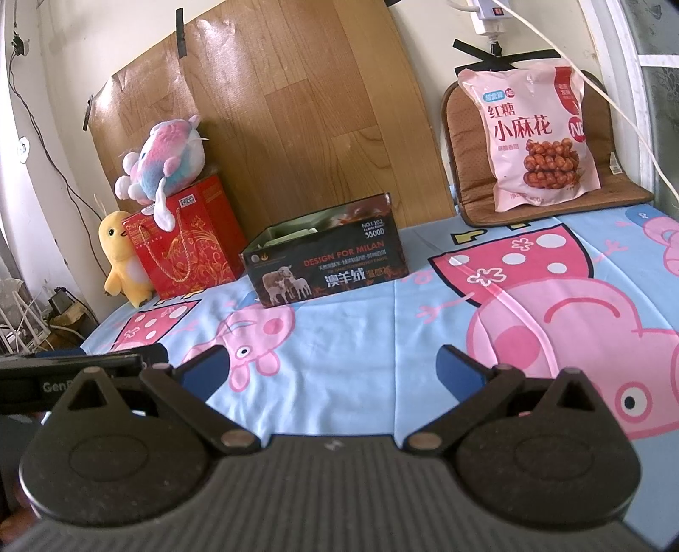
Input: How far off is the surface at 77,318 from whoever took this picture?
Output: About 60.1 cm
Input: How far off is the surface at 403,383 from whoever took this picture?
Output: About 23.0 cm
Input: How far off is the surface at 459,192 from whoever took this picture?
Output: About 52.0 cm
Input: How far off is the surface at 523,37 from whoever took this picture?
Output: About 35.9 cm
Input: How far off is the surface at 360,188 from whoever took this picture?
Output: About 55.8 cm
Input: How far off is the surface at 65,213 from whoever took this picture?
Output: About 60.5 cm
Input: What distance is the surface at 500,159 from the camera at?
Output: About 40.6 cm
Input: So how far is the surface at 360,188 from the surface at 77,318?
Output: About 74.5 cm
